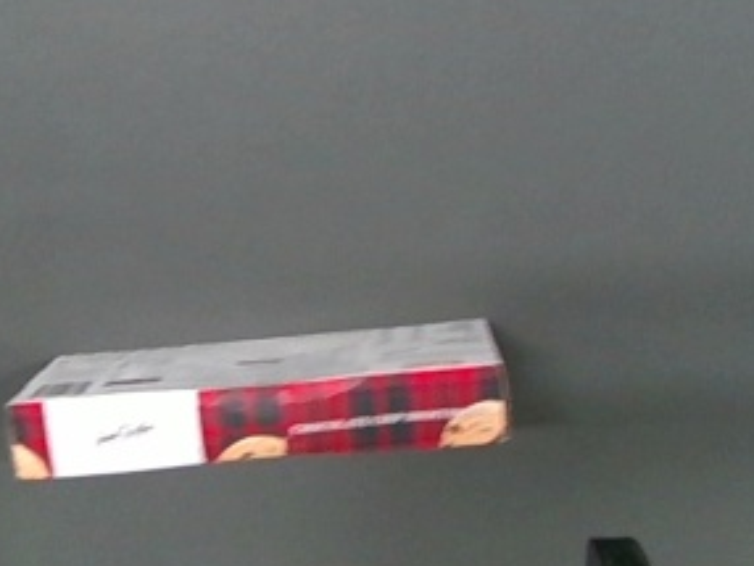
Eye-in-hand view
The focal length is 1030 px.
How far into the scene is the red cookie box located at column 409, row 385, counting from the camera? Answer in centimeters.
The depth is 47.9 cm.

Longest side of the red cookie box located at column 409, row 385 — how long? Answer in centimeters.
Looks like 23.3 cm.

